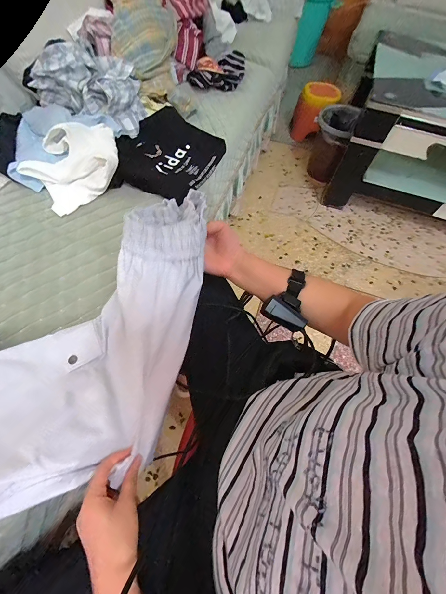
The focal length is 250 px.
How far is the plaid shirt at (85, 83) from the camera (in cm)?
77.0
